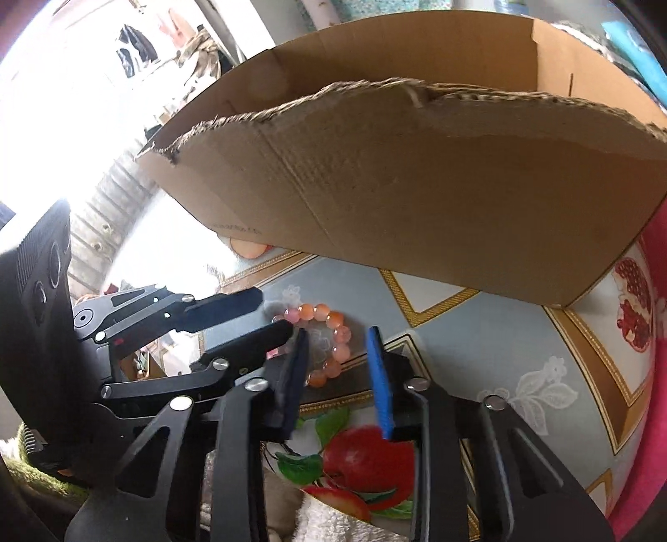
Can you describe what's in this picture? A black gripper reaches toward a beaded bracelet lying on a fruit-patterned covering, with an open cardboard box just behind it.
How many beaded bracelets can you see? There is one beaded bracelet.
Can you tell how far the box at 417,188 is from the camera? Close to 0.077m.
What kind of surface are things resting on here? They are on a surface with a grey, white and gold pattern decorated with fruit and flowers.
